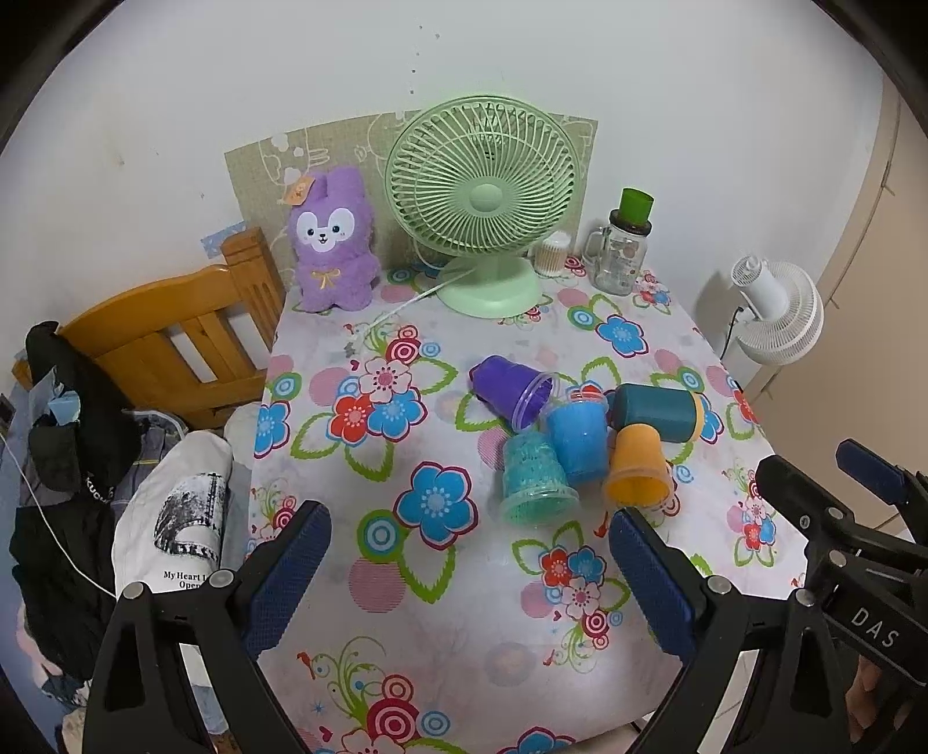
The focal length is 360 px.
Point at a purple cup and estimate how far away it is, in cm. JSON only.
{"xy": [517, 391], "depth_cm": 37.0}
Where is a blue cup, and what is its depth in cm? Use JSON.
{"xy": [575, 425], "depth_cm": 34.7}
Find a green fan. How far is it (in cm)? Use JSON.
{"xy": [481, 174], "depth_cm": 30.6}
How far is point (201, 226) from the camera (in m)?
0.424
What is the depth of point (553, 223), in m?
0.383
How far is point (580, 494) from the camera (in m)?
0.367
